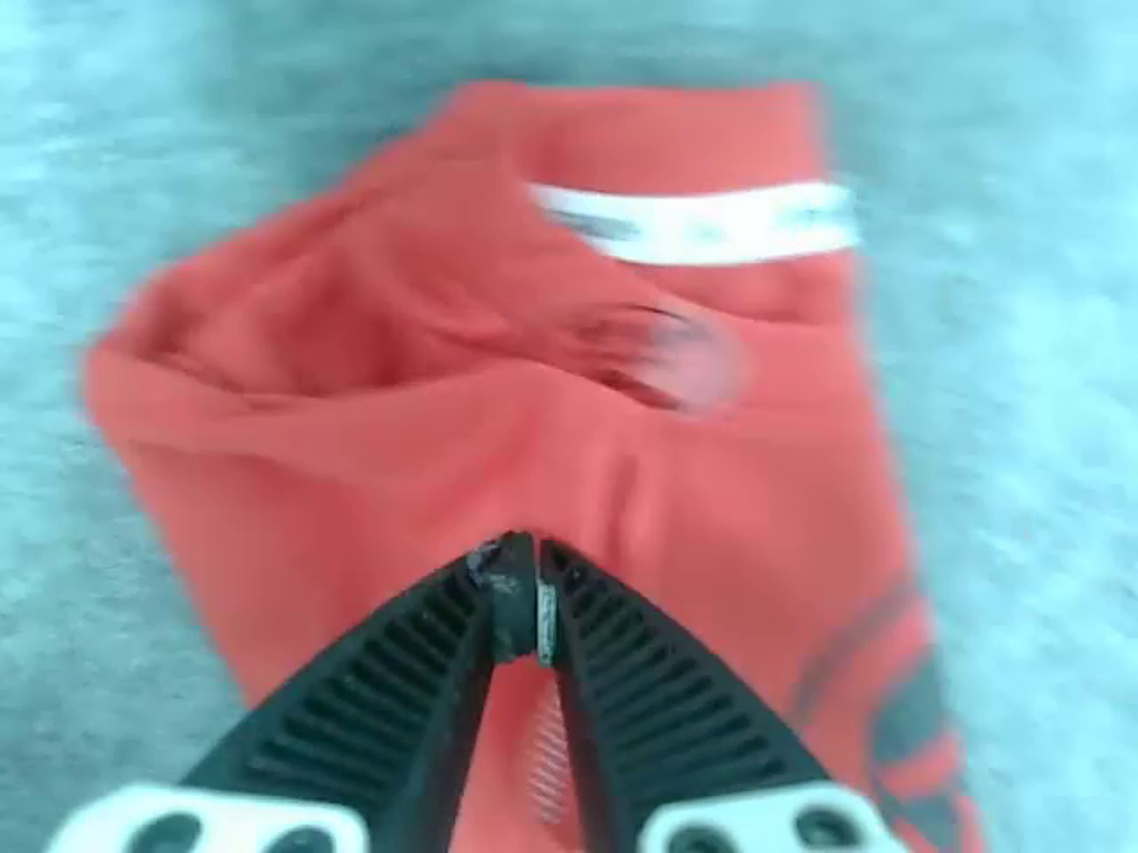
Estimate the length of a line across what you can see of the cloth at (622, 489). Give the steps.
Physical size ≈ 12.6 cm
Edges: (190, 583), (881, 433)
Size in the image = √((881 − 190)² + (583 − 433)²) = 707 px
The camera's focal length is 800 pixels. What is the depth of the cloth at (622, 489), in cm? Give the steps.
Distance from the camera = focal length × physical size / size in the image = 800 × 12.6 / 707 = 14.3 cm
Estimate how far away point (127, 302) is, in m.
0.134
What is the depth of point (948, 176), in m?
0.150
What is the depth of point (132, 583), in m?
0.145
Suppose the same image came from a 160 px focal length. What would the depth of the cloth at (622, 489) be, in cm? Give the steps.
Distance from the camera = focal length × physical size / size in the image = 160 × 12.6 / 707 = 2.9 cm
